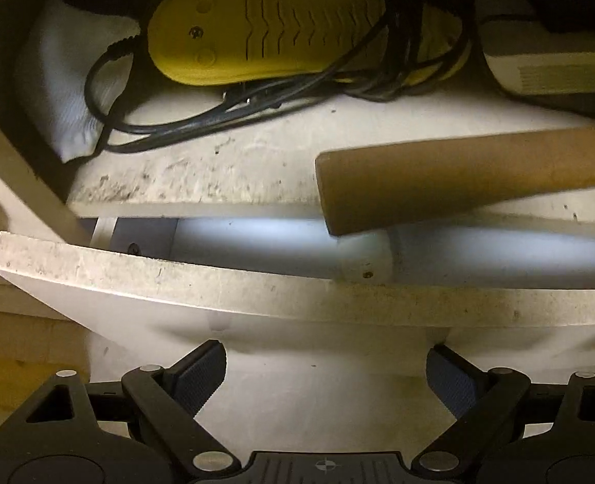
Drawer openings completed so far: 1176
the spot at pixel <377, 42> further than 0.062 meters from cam Yes
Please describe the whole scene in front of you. A worn, off-white piece of furniture with a curved front stands slightly open, showing a pale interior. On the surface above it are a yellow object with a black cable, a white cloth-like item and a brown cylindrical object that sticks out over the edge. The black gripper's two open fingers are at the bottom of the view.
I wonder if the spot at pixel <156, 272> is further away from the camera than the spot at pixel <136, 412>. Yes
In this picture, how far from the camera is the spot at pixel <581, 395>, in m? 0.068 meters
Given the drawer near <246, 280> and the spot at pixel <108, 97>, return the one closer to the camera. The drawer near <246, 280>
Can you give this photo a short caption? Gripper above a worn, slightly open drawer
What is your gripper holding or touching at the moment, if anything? My gripper is open and isn't holding anything between its fingers.
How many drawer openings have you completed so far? I have completed 1176 drawer openings so far.
